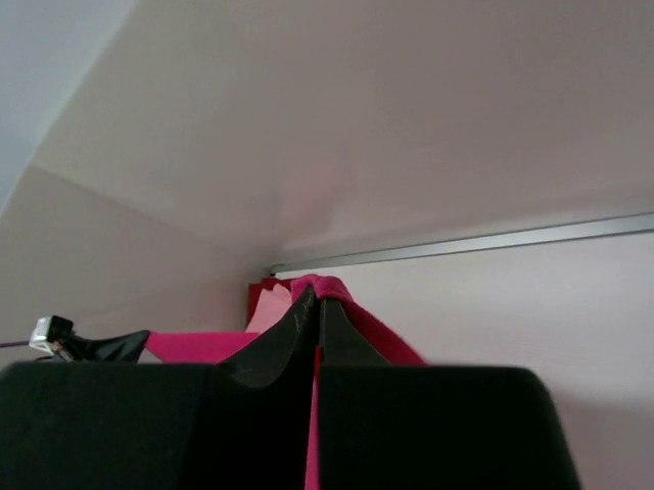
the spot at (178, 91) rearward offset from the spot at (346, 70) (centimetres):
7.5
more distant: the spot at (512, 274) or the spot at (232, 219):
spot at (232, 219)
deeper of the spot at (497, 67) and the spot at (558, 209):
spot at (558, 209)
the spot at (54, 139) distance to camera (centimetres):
58.3
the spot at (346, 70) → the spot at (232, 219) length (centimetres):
47.1
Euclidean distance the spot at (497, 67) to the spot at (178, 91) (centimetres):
31.9
